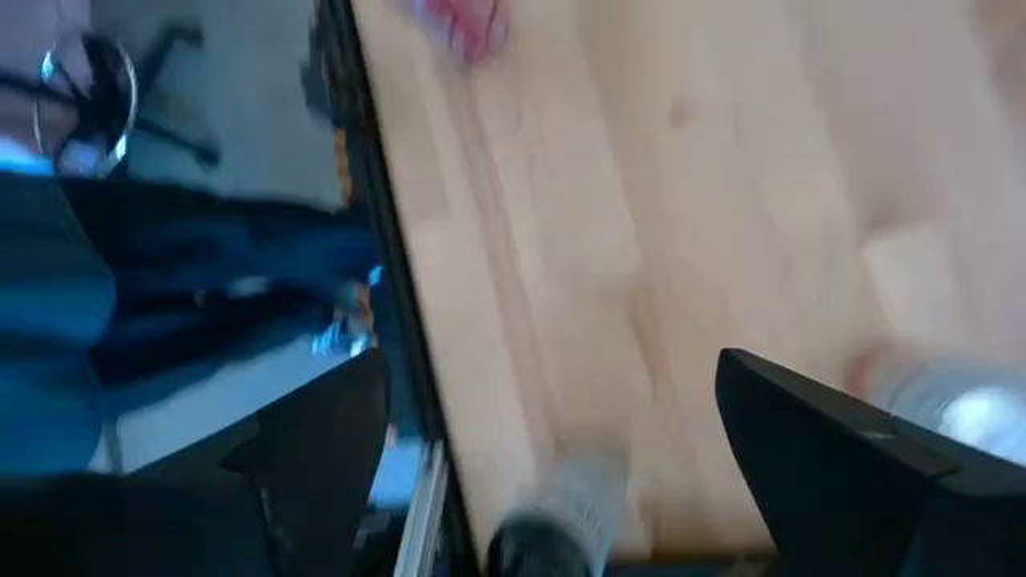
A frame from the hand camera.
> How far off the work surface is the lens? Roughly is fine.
40 cm
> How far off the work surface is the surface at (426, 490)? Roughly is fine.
2 cm
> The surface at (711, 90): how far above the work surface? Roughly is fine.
0 cm
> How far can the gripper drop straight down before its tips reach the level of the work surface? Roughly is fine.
29 cm
